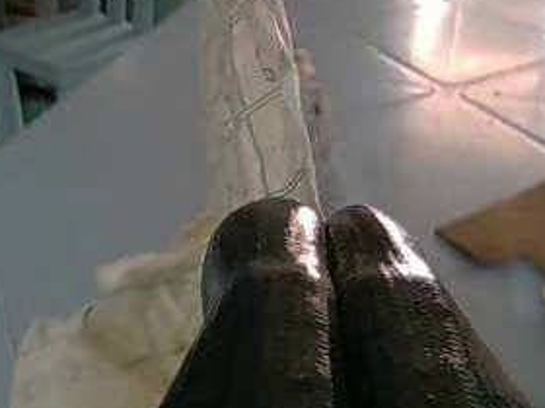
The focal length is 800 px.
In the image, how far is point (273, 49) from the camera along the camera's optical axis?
15.5 cm

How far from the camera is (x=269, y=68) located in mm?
153

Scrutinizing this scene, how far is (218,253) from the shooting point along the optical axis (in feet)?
0.28

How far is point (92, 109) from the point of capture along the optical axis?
37.2 cm

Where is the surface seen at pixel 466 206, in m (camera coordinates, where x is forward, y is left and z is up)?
(0.309, -0.075, -0.001)

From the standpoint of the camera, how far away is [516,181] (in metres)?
0.33

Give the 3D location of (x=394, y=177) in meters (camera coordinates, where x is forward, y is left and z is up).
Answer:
(0.327, -0.050, 0.011)

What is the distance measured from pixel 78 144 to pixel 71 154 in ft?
0.04

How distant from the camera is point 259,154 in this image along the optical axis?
5.58 inches

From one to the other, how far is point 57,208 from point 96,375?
0.542 feet

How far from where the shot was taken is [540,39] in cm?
49.0

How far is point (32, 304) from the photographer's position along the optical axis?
244 millimetres

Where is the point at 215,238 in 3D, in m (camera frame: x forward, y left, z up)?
(0.090, 0.007, -0.004)

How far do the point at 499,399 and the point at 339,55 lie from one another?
404 millimetres

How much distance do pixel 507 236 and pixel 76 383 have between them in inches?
7.48

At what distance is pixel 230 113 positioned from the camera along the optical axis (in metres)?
0.15
